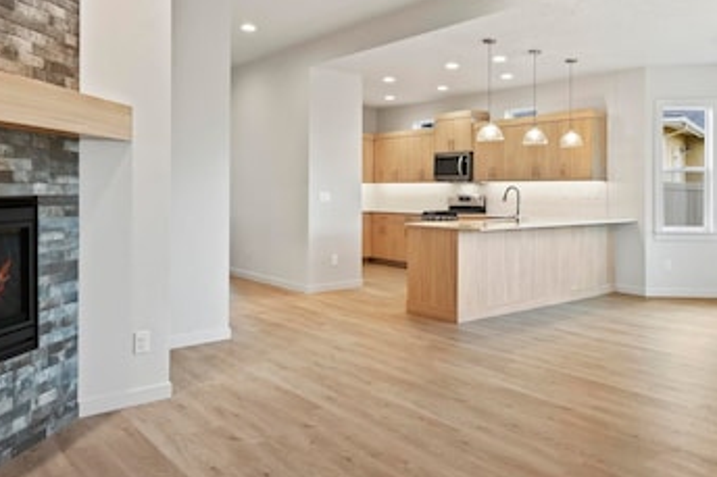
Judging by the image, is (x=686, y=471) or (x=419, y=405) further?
(x=419, y=405)

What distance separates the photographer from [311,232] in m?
7.41

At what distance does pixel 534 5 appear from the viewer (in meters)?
4.60

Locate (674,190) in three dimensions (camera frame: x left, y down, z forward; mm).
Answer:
(-4087, -626, 7358)

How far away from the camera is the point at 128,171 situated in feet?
11.9

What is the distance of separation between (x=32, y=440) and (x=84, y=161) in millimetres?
1489

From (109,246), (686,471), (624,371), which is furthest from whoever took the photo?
(624,371)

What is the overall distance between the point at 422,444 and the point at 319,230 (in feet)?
15.0

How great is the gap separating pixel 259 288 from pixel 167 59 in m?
4.47

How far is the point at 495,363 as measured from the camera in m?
4.55

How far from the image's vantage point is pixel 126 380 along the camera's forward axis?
3786mm

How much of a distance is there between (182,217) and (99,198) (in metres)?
1.64

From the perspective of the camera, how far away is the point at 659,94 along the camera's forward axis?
714 centimetres

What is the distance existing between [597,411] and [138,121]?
3.25 m

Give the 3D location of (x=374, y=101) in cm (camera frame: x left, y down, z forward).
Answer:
(-31, -255, 1072)

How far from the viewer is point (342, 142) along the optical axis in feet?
25.2

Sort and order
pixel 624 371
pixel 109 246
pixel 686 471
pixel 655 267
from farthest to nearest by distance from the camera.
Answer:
pixel 655 267 > pixel 624 371 > pixel 109 246 > pixel 686 471

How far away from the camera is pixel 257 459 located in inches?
121

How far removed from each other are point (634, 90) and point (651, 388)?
4.74 meters

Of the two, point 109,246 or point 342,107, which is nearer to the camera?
point 109,246

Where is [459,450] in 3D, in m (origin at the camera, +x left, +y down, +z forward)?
(-0.52, 1.05, 3.08)

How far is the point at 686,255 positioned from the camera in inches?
287

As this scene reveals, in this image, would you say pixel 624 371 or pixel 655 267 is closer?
pixel 624 371
